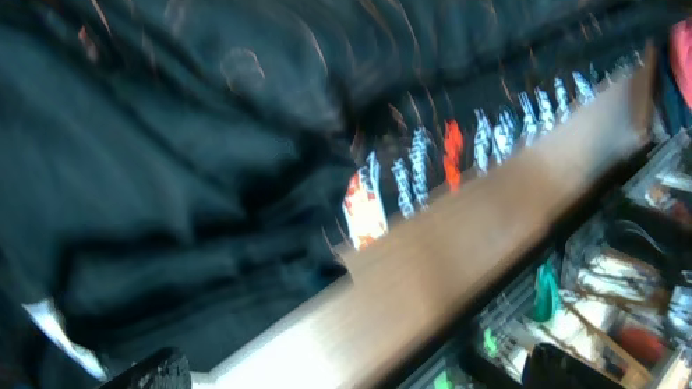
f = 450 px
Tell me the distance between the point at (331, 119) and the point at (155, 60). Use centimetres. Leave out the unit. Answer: 7.8
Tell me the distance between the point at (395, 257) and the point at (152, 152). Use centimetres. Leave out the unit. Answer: 19.4
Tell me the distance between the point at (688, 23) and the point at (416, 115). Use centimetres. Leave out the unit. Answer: 38.8
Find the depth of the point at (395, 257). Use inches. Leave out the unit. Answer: 12.3
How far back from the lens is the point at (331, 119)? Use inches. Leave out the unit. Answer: 8.1
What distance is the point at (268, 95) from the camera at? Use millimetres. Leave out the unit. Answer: 182
